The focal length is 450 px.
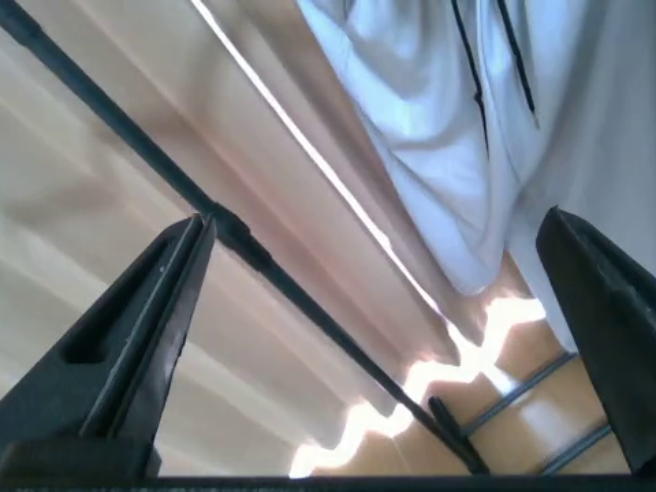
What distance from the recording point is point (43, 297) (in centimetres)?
63.3

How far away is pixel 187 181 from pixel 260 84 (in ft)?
0.736

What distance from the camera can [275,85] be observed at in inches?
24.02

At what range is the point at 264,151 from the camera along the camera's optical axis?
638 mm

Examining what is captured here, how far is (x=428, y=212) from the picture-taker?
76.3cm

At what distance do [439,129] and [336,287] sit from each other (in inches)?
14.83

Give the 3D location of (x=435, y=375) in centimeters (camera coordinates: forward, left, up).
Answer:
(106.1, -26.1, -31.2)

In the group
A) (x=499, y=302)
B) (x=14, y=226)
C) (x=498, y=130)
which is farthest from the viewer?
(x=499, y=302)

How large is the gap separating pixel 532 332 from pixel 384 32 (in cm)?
84.5

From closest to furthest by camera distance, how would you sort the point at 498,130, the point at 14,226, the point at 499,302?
the point at 498,130 → the point at 14,226 → the point at 499,302

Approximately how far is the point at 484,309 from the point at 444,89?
0.687m

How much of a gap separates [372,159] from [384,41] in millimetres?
282

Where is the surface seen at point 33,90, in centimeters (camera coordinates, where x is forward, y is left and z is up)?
(51.6, 33.8, 17.9)

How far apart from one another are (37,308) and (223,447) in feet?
1.578

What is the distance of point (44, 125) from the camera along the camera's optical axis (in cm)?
53.4

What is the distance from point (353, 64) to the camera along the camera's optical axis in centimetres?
57.3

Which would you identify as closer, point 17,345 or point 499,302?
point 17,345

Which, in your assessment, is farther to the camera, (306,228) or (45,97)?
(306,228)

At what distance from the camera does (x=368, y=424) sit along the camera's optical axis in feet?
3.518

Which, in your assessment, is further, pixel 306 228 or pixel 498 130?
pixel 306 228

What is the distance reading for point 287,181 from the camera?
66.9 cm

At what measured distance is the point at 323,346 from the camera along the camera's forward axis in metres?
0.883

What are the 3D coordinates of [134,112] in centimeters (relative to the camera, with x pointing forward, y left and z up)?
(56.8, 24.4, 17.0)
